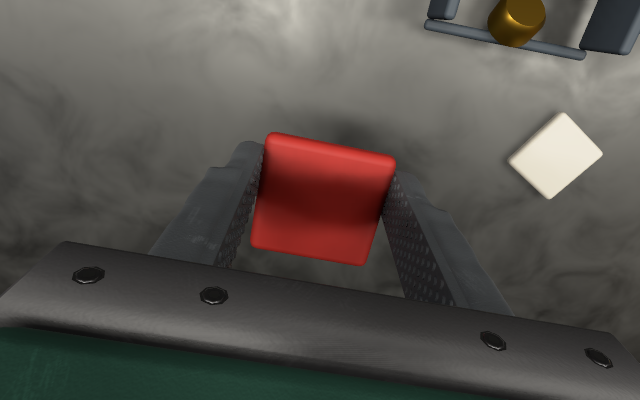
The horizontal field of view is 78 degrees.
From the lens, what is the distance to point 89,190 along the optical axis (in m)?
0.372

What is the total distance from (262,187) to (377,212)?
0.055 m

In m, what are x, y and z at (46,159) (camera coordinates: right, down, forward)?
(-0.248, -0.037, 0.359)

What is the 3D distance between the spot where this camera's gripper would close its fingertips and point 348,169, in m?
0.014

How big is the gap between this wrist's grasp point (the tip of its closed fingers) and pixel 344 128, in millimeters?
171

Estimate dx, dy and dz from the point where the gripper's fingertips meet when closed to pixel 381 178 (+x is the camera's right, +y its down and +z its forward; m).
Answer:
(0.025, -0.001, -0.007)

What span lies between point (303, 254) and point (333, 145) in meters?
0.057

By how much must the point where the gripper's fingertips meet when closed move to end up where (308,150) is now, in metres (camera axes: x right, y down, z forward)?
(-0.007, -0.012, -0.012)

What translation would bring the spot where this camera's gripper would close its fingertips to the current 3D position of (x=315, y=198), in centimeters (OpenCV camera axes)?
(-0.4, 0.8, -0.3)

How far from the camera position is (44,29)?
0.313 metres

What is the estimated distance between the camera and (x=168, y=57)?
32.2 centimetres

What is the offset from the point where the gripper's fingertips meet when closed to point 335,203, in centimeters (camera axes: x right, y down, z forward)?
(0.5, 1.1, -0.2)

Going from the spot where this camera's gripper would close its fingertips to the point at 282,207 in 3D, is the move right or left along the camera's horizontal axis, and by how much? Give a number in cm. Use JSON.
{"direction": "left", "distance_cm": 2.0}

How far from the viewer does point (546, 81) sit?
0.330 metres

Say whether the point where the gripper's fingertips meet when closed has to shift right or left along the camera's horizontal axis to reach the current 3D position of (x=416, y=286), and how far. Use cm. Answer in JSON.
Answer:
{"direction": "right", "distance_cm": 2.8}

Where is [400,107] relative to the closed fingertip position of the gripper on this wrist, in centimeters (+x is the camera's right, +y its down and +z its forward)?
(6.7, -7.0, 15.4)

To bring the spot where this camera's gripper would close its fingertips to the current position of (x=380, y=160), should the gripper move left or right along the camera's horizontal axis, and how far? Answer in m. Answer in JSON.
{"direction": "right", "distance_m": 0.025}

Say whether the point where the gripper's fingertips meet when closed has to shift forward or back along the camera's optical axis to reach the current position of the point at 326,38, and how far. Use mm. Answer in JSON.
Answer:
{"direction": "forward", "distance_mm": 130}

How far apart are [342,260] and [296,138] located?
6.6cm

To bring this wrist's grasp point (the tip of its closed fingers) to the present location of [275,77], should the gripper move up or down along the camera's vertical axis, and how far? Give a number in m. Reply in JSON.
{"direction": "up", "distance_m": 0.092}
